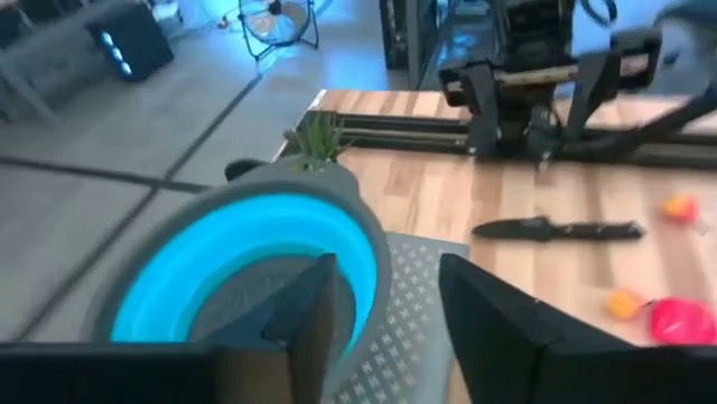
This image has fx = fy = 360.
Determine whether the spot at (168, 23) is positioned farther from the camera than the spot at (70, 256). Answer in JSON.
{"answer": true}

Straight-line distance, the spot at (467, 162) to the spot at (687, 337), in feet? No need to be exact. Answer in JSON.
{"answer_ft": 1}

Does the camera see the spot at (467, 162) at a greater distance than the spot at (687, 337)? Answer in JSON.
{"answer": true}

